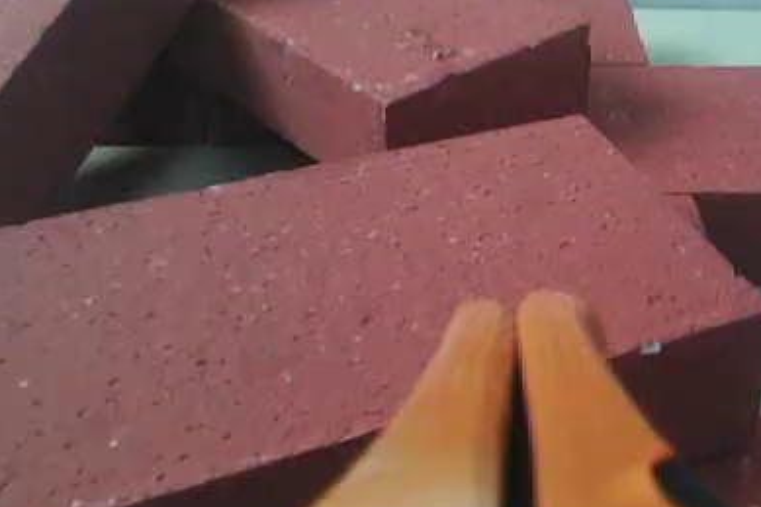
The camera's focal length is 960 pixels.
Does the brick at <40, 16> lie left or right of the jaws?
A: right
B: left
B
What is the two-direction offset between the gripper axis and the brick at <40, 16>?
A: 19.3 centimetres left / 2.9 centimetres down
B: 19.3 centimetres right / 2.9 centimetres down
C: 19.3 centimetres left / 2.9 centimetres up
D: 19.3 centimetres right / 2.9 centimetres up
A
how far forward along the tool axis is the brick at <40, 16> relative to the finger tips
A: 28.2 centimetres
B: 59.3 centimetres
A
